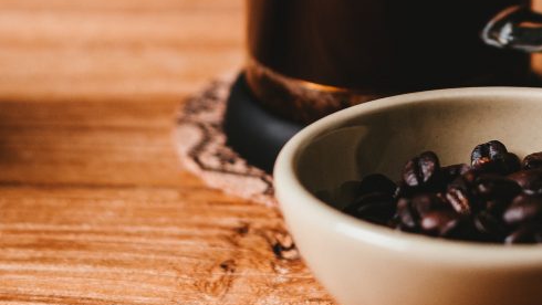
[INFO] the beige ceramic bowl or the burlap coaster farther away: the burlap coaster
